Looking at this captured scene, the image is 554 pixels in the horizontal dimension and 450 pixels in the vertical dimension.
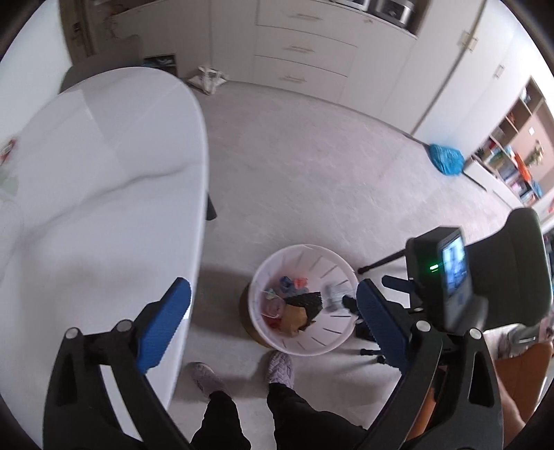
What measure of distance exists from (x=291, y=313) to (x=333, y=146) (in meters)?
1.24

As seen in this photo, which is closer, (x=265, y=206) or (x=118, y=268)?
(x=118, y=268)

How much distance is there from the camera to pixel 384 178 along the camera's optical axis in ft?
4.39

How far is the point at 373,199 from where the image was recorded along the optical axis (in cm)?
123.8

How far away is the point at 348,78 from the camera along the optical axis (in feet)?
4.43

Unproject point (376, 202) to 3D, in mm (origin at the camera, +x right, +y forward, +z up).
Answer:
(651, 1230, 142)

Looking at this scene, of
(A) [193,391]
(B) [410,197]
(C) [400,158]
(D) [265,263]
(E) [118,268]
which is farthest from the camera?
(C) [400,158]

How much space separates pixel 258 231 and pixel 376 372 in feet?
3.17

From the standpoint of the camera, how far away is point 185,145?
0.944 ft

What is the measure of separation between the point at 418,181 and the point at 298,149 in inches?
39.75

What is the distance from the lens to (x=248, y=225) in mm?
1063

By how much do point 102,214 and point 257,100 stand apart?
1690 millimetres

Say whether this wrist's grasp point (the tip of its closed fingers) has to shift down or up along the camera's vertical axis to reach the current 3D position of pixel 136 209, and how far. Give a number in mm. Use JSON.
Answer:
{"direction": "up", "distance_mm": 54}

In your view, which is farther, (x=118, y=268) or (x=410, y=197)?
(x=410, y=197)

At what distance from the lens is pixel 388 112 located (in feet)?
4.92

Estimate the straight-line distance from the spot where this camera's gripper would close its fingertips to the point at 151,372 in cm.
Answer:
17.9

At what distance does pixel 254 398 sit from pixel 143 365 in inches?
37.83

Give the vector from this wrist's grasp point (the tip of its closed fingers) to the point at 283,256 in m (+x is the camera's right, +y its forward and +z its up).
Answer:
(0.024, 0.366, -0.038)

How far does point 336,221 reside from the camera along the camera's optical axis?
44.62 inches

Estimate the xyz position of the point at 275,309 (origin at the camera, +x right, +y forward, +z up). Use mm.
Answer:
(7, 571, -240)

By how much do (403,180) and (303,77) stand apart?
1170mm

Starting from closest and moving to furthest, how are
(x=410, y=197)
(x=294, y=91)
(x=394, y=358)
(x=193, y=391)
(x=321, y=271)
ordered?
(x=394, y=358), (x=321, y=271), (x=193, y=391), (x=410, y=197), (x=294, y=91)

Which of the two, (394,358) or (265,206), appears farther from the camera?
(265,206)

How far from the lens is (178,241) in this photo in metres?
0.23

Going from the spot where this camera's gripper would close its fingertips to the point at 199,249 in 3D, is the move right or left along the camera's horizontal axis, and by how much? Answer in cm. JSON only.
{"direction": "left", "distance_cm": 8.3}

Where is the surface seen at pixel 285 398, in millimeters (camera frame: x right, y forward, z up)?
(41, 526, -571)

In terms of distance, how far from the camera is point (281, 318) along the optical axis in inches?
21.47
